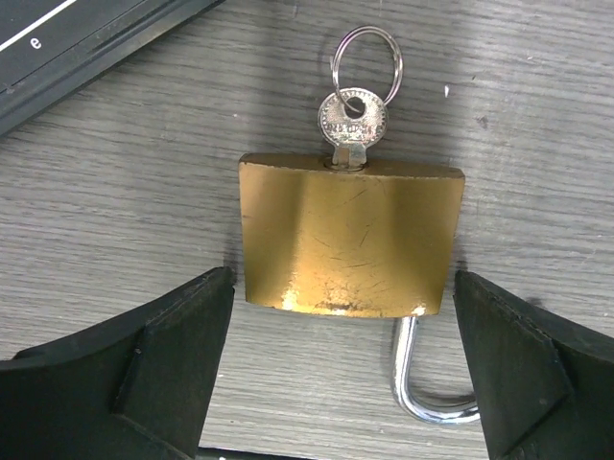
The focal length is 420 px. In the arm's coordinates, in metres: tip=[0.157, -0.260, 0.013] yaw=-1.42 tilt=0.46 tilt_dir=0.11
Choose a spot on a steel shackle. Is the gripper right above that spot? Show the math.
Steel shackle: pixel (404, 371)
Where the gripper would land: (340, 282)
Error right in the image ≈ 0.026 m
Error up in the image ≈ -0.041 m
Image right, in the arm's axes = (cos(yaw), sin(yaw)) = (cos(-1.42), sin(-1.42)) = (0.150, -0.989)
Image up, in the arm's axes = (-sin(yaw), cos(yaw)) = (0.989, 0.150)
Move = error right × image right + error up × image up = 0.026 × (0.150, -0.989) + (-0.041) × (0.989, 0.150) = (-0.037, -0.032) m
Target = tip + move = (0.157, -0.260) + (-0.037, -0.032) = (0.120, -0.292) m
Distance to move = √((-0.037)² + (-0.032)²) = 0.049 m
Lined up (within 0.02 m)? 0.049 ≥ 0.02, so no
